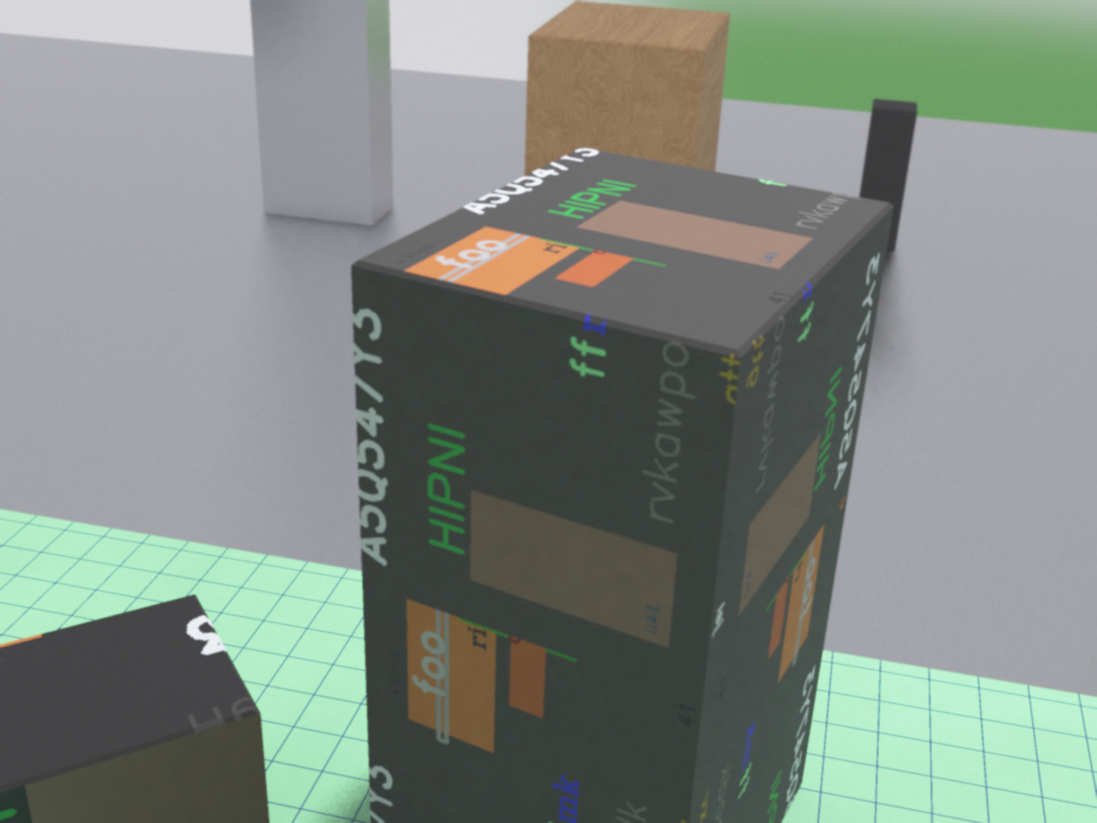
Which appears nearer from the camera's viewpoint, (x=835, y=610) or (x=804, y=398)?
(x=804, y=398)

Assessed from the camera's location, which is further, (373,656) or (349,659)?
(349,659)

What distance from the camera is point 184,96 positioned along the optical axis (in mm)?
4346

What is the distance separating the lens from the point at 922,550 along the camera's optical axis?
2026mm

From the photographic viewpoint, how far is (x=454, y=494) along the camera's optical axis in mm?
214

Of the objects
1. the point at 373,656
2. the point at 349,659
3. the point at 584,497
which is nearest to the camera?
the point at 584,497

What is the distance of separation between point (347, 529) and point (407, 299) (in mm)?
1850

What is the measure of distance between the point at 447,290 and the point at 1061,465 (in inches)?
89.49

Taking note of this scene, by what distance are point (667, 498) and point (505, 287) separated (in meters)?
0.04

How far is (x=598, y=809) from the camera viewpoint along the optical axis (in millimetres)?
227

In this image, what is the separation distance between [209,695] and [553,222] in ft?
0.38

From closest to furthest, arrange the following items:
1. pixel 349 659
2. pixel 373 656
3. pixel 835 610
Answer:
1. pixel 373 656
2. pixel 349 659
3. pixel 835 610

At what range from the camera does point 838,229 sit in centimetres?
22.7

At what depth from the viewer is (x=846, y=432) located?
0.833 feet

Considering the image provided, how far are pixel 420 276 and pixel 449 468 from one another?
0.105ft

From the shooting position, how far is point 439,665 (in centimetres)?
23.1

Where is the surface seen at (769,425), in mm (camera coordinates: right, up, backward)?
(34, -2, -202)

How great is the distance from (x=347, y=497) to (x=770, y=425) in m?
1.94

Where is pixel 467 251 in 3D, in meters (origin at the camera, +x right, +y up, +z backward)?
(-0.013, 0.026, -0.211)

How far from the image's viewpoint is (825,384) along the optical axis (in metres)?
0.23

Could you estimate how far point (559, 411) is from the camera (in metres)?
0.20

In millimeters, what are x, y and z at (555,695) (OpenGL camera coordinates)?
(1, -47, -221)
